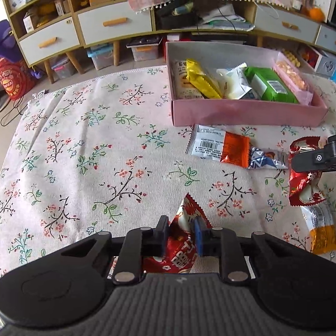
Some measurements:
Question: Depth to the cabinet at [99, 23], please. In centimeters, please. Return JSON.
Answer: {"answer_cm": 72.4}

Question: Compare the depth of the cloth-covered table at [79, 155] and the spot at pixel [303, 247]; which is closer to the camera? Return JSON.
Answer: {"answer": "spot at pixel [303, 247]"}

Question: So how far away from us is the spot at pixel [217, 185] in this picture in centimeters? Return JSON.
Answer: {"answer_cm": 20.8}

